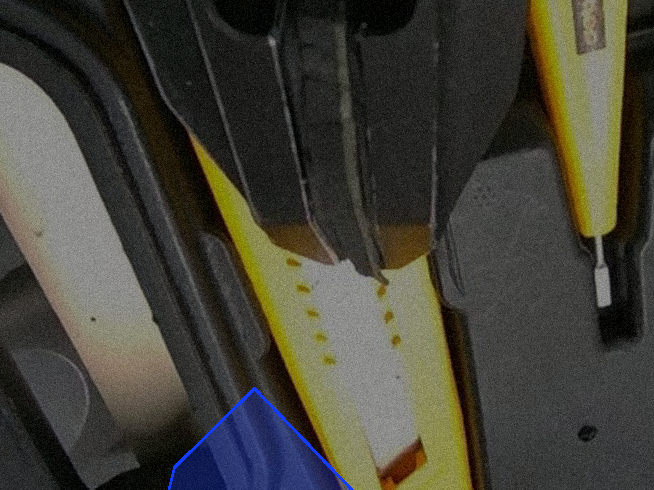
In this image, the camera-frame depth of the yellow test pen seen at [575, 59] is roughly 9.4cm.
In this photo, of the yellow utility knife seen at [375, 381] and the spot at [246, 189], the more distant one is the yellow utility knife seen at [375, 381].
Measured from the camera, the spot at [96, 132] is 8.6cm away.
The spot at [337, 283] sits 10.5cm from the camera.
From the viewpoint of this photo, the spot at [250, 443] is 10.9cm away.
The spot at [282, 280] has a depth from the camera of 10.4cm.
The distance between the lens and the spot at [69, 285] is 12.7cm.
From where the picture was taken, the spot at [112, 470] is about 14.2cm away.
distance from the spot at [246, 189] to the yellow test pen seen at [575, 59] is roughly 5.2cm
